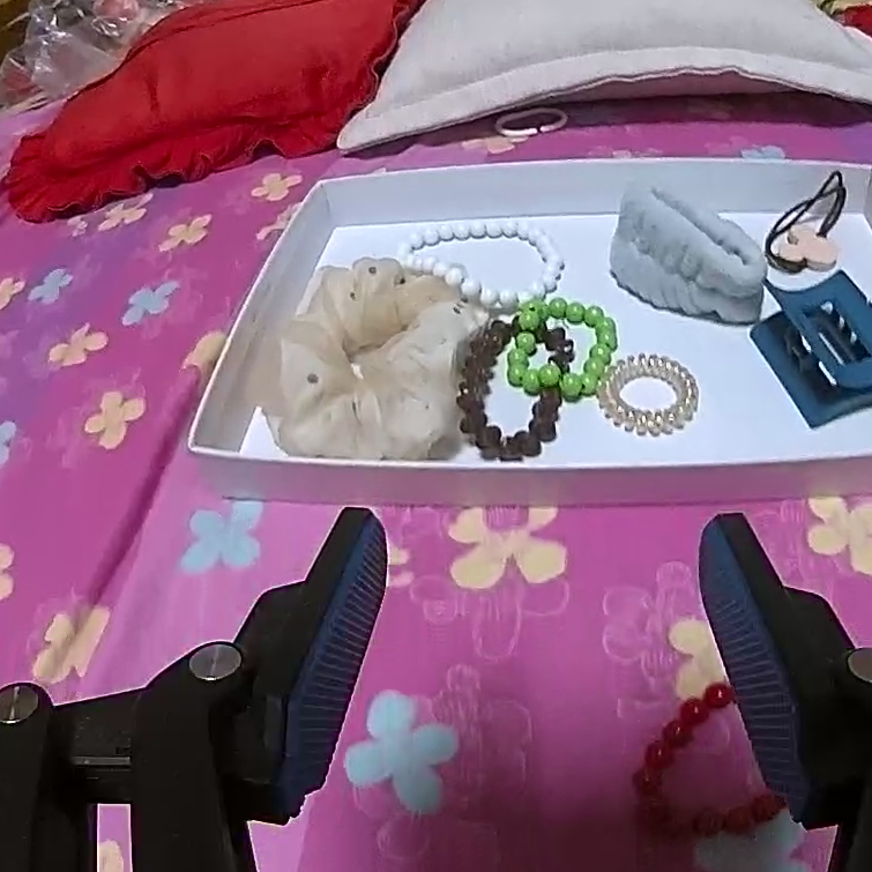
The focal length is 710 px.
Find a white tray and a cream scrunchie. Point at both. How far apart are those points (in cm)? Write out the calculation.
White tray: at (606, 466), depth: about 24.4 cm
Cream scrunchie: at (364, 373), depth: about 28.8 cm
Gap across the image: about 10.0 cm
Depth gap = 28.8 - 24.4 = 4.4 cm
Distance = sqrt(gap across the image^2 + depth gap^2) = sqrt(10.0^2 + 4.4^2) = 10.9 cm
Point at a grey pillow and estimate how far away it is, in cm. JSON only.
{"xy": [618, 32], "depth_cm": 45.9}
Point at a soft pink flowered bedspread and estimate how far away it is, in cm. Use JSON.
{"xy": [6, 506], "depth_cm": 27.9}
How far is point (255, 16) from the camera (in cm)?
52.5
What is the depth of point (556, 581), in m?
0.25
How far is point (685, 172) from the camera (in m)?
0.39
